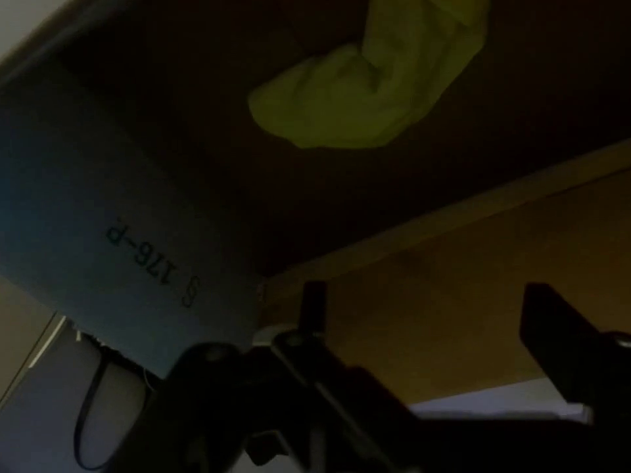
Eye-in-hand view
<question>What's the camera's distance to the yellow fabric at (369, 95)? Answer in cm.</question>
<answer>42 centimetres</answer>
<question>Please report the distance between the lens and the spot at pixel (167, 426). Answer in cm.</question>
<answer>9 centimetres</answer>
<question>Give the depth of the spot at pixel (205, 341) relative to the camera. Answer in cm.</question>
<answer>44 centimetres</answer>
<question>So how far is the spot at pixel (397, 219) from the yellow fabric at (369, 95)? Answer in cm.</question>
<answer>17 centimetres</answer>
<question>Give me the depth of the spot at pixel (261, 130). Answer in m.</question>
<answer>0.50 metres</answer>
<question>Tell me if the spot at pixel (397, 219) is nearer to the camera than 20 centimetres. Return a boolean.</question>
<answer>false</answer>
